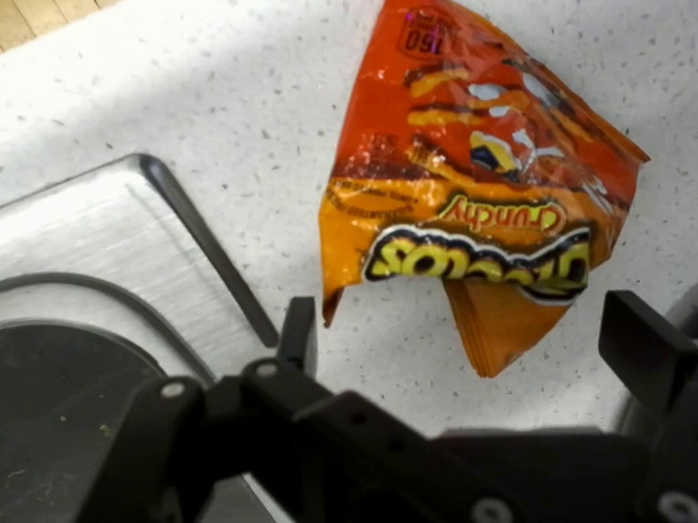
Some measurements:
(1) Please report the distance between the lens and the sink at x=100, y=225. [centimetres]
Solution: About 19.0 cm from the camera.
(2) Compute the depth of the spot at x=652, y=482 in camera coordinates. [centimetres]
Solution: About 7.2 cm.
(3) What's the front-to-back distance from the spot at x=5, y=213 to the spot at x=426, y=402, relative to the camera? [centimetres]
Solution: I'd say 7.1 cm.
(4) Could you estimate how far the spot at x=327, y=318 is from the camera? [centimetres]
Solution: It's roughly 16.6 cm from the lens.
